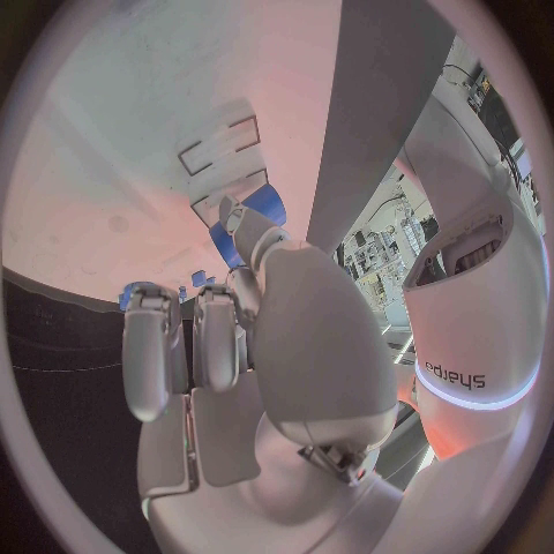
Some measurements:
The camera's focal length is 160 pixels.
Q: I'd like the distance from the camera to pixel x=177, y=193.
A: About 11.7 cm.
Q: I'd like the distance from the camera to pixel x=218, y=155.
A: About 9.5 cm.
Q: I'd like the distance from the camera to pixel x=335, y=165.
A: About 16.1 cm.
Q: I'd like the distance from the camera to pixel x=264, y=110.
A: About 8.8 cm.
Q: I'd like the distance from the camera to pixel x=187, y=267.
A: About 22.4 cm.
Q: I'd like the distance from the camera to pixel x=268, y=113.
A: About 9.1 cm.
